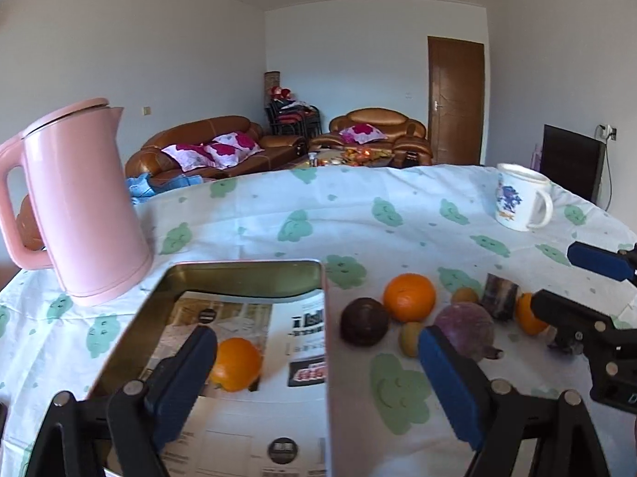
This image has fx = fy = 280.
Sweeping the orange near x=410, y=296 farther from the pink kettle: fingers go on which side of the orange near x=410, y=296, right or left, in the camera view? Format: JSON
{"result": "left"}
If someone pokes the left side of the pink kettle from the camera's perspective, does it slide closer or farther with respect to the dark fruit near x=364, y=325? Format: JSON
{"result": "closer"}
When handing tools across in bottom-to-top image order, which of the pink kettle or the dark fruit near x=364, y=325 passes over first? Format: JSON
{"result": "the dark fruit"}
